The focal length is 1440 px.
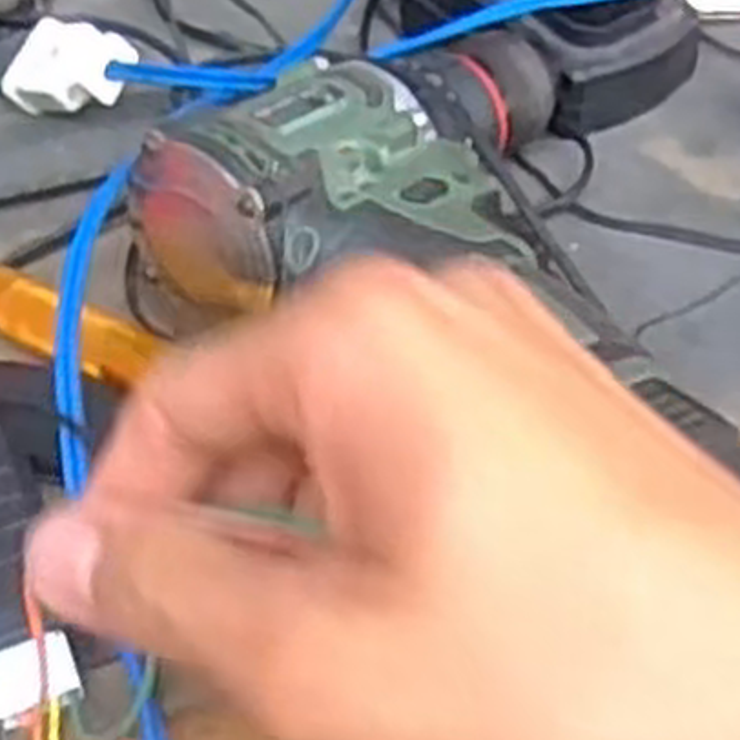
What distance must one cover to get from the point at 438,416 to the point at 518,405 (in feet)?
0.041

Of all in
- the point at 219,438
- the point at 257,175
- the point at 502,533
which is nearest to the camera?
the point at 502,533

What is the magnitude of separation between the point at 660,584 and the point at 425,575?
0.034 meters

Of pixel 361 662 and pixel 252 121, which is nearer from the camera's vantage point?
pixel 361 662

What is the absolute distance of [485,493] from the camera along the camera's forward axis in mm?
213

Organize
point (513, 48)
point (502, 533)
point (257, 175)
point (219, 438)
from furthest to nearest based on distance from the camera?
point (513, 48)
point (257, 175)
point (219, 438)
point (502, 533)

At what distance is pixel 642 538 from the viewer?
0.207 meters

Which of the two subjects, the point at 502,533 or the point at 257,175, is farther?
the point at 257,175

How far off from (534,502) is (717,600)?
0.029 meters

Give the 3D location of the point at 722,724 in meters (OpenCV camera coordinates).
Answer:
(0.049, 0.049, 0.202)

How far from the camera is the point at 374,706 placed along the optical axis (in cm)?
21.5

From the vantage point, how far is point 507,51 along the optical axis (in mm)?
458

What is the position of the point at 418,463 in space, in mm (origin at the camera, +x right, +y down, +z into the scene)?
(7, 14, 217)

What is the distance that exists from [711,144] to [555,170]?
0.199 ft

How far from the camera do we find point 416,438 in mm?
218

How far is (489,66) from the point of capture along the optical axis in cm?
44.7

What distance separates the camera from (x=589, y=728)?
0.672 ft

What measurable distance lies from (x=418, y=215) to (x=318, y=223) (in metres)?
0.029

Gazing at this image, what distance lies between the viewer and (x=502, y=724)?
208mm

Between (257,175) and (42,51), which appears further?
(42,51)

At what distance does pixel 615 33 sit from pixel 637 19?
0.47 inches

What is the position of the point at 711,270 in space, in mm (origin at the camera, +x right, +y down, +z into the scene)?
(106, -31, 442)

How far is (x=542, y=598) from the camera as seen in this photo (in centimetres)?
20.8
